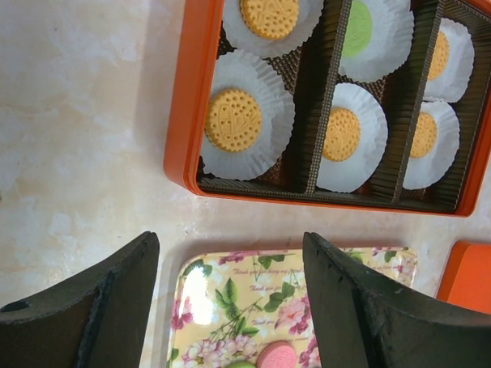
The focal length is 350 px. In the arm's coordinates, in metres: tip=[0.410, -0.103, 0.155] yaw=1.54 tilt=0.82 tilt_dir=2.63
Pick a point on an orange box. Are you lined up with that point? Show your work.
Orange box: pixel (449, 200)
Going straight down, the gripper lands at: (149, 193)
Gap right in the picture ≈ 0.320 m
Gap up in the picture ≈ -0.023 m
Picture right, in the arm's axes = (cos(yaw), sin(yaw)) = (cos(1.54), sin(1.54)) = (0.031, 1.000)
Picture up, in the arm's axes = (-sin(yaw), cos(yaw)) = (-1.000, 0.031)
Move = gap right × picture right + gap up × picture up = 0.320 × (0.031, 1.000) + (-0.023) × (-1.000, 0.031) = (0.033, 0.319) m
New position = tip + move = (0.410, -0.103) + (0.033, 0.319) = (0.443, 0.216) m
Length of the move = √(0.033² + 0.319²) = 0.321 m
Lined up (within 0.02 m)? 0.321 ≥ 0.02, so no
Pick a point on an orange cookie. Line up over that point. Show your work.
Orange cookie: pixel (234, 117)
Going straight down, the gripper lands at: (149, 193)
Gap right in the picture ≈ 0.062 m
Gap up in the picture ≈ 0.058 m
Picture right, in the arm's axes = (cos(yaw), sin(yaw)) = (cos(1.54), sin(1.54)) = (0.031, 1.000)
Picture up, in the arm's axes = (-sin(yaw), cos(yaw)) = (-1.000, 0.031)
Move = gap right × picture right + gap up × picture up = 0.062 × (0.031, 1.000) + 0.058 × (-1.000, 0.031) = (-0.056, 0.064) m
New position = tip + move = (0.410, -0.103) + (-0.056, 0.064) = (0.354, -0.039) m
Length of the move = √((-0.056)² + 0.064²) = 0.085 m
Lined up already (within 0.02 m)? 0.085 ≥ 0.02, so no
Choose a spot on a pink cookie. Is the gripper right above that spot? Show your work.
Pink cookie: pixel (277, 360)
Going straight down, the gripper lands at: (149, 193)
Gap right in the picture ≈ 0.120 m
Gap up in the picture ≈ -0.175 m
Picture right, in the arm's axes = (cos(yaw), sin(yaw)) = (cos(1.54), sin(1.54)) = (0.031, 1.000)
Picture up, in the arm's axes = (-sin(yaw), cos(yaw)) = (-1.000, 0.031)
Move = gap right × picture right + gap up × picture up = 0.120 × (0.031, 1.000) + (-0.175) × (-1.000, 0.031) = (0.179, 0.115) m
New position = tip + move = (0.410, -0.103) + (0.179, 0.115) = (0.589, 0.012) m
Length of the move = √(0.179² + 0.115²) = 0.213 m
Lined up (within 0.02 m)? 0.213 ≥ 0.02, so no
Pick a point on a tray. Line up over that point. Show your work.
Tray: pixel (305, 68)
Going straight down, the gripper lands at: (149, 193)
Gap right in the picture ≈ 0.125 m
Gap up in the picture ≈ 0.100 m
Picture right, in the arm's axes = (cos(yaw), sin(yaw)) = (cos(1.54), sin(1.54)) = (0.031, 1.000)
Picture up, in the arm's axes = (-sin(yaw), cos(yaw)) = (-1.000, 0.031)
Move = gap right × picture right + gap up × picture up = 0.125 × (0.031, 1.000) + 0.100 × (-1.000, 0.031) = (-0.096, 0.128) m
New position = tip + move = (0.410, -0.103) + (-0.096, 0.128) = (0.314, 0.025) m
Length of the move = √((-0.096)² + 0.128²) = 0.160 m
Lined up already (within 0.02 m)? 0.160 ≥ 0.02, so no
